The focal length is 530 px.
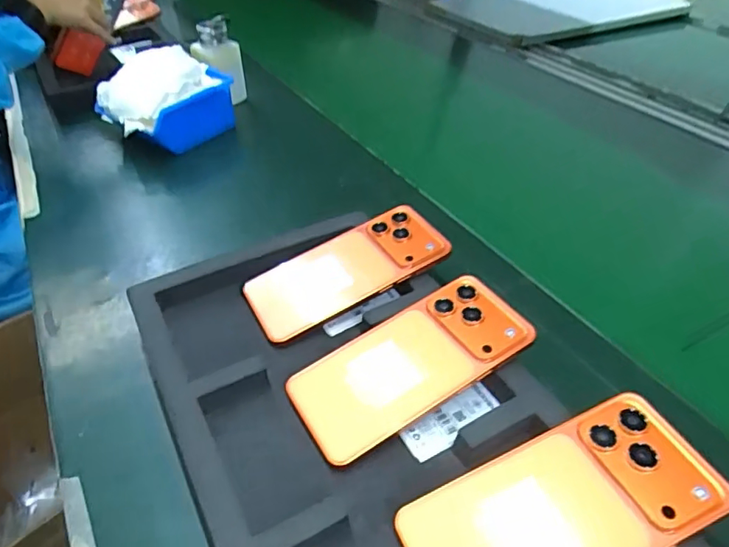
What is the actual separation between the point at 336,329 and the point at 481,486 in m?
0.16

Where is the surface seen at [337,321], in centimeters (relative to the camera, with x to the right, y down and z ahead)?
(-2.1, 3.8, 41.6)

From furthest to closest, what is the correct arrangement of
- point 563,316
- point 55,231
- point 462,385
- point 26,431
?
point 26,431 → point 55,231 → point 563,316 → point 462,385

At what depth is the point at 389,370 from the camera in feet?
1.19

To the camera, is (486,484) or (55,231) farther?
(55,231)

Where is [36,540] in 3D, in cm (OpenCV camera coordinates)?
(-33.8, 27.5, 53.3)

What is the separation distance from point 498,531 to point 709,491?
0.357 feet

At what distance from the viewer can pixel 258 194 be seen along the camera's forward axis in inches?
24.60

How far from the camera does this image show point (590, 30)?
110.1 centimetres

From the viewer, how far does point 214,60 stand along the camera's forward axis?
0.72 metres

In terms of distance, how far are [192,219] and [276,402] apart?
0.994ft

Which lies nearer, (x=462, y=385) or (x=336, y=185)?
(x=462, y=385)

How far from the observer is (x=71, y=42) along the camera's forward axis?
0.74 meters

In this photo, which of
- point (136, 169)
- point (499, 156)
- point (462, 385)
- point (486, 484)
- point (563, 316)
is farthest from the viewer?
point (499, 156)

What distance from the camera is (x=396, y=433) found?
0.33m

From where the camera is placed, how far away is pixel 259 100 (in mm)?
783

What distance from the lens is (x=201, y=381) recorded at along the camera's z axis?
350 millimetres

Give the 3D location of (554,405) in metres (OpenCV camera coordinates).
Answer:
(0.124, 0.087, 0.352)

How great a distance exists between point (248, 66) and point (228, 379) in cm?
67.0

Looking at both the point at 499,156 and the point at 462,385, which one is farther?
the point at 499,156

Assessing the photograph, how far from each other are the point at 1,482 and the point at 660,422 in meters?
0.99

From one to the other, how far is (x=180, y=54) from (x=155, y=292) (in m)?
0.39

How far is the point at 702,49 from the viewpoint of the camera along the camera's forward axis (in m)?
1.13
